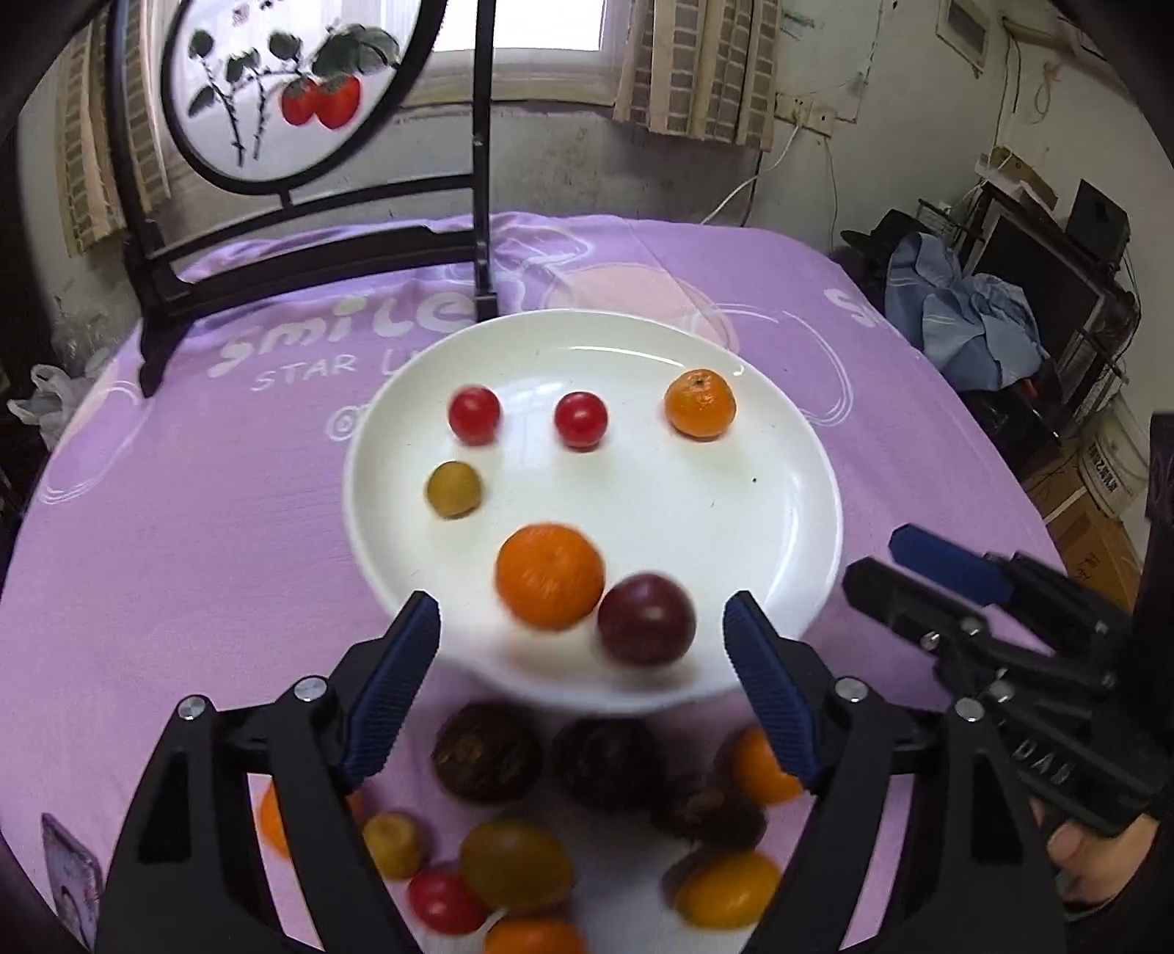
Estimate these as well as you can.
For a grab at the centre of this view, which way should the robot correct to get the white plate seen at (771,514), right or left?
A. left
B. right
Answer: B
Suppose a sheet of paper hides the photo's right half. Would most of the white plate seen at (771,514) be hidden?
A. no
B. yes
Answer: B
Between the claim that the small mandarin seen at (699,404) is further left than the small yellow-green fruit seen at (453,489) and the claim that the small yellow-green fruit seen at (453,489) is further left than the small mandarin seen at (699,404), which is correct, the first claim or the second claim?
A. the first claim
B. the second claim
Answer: B
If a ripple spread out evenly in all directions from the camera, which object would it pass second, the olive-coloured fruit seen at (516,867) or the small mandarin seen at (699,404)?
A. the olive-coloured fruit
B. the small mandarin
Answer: B
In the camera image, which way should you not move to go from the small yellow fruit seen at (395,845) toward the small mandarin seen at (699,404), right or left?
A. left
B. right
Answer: A
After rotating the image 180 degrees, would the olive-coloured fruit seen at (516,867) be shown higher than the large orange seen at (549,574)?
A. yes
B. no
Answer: A
